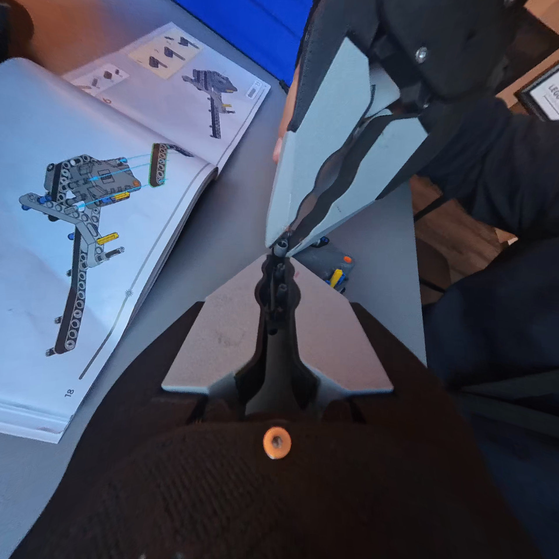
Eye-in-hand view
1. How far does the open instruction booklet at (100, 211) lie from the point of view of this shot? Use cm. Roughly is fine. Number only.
13
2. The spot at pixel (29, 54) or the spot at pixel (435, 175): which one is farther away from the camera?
spot at pixel (435, 175)
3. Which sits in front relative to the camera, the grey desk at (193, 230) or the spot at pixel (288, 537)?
spot at pixel (288, 537)
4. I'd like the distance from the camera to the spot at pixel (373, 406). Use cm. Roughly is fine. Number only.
6
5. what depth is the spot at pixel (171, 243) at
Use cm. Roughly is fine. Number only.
14
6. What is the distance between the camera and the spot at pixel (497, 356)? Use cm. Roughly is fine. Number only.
24
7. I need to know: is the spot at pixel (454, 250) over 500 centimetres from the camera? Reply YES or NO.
NO
